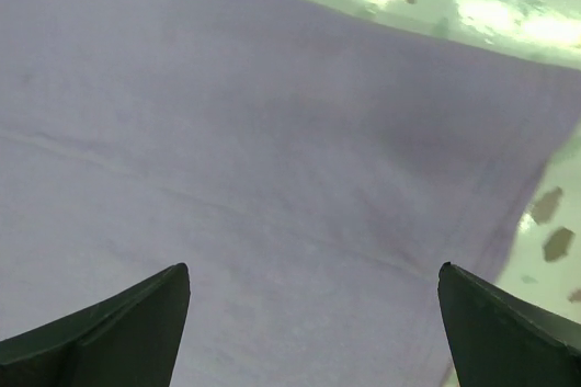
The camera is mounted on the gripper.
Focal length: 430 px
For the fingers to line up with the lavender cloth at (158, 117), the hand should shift 0.086m left.
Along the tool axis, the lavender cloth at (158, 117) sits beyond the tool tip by 0.113m.
